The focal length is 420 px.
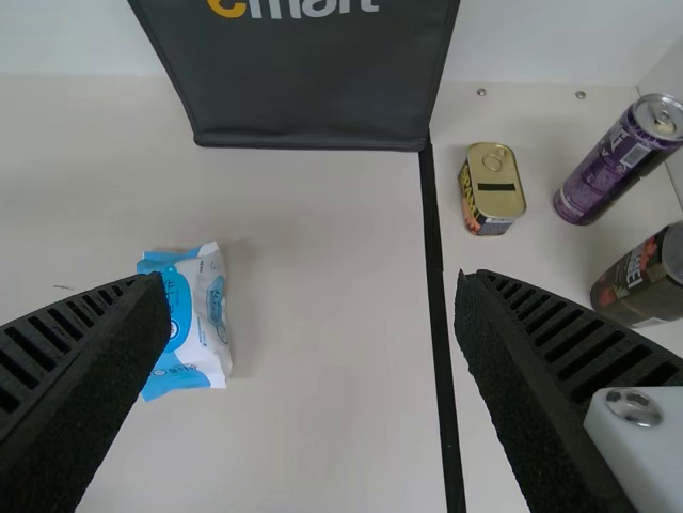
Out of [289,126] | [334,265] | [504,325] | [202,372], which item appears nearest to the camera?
[504,325]

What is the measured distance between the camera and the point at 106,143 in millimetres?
538

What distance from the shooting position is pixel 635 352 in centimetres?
7.6

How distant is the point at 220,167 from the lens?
52.5 centimetres

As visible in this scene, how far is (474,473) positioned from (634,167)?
1.070 feet

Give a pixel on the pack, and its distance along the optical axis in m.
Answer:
(202, 322), 0.389 m

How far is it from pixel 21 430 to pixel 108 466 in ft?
1.312

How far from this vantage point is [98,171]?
1.705ft

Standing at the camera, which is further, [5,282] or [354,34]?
[5,282]

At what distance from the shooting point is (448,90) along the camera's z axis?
587mm

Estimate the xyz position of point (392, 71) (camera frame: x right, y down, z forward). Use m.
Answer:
(0.052, -0.192, 0.435)

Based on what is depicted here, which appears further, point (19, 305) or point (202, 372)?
point (19, 305)

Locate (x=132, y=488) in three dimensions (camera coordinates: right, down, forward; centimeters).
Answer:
(-19.0, 21.1, 37.7)

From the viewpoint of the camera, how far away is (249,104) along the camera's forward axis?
1.570 ft

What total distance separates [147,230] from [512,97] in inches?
20.20

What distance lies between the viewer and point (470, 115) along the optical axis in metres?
0.568

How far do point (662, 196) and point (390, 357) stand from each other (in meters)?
0.406

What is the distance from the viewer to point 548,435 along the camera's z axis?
0.065 metres
